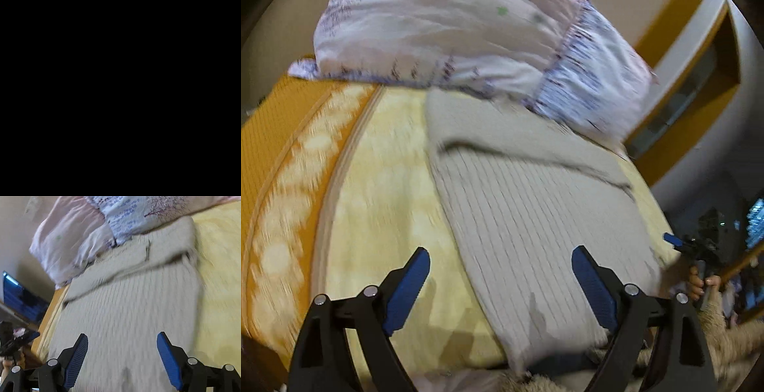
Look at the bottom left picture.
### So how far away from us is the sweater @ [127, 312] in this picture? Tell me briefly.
Approximately 246 mm.

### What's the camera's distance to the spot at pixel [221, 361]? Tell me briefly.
Somewhere near 97 mm.

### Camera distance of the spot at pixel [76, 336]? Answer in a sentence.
The spot at pixel [76, 336] sits about 322 mm away.

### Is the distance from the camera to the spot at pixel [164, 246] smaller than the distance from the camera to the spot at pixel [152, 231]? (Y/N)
Y

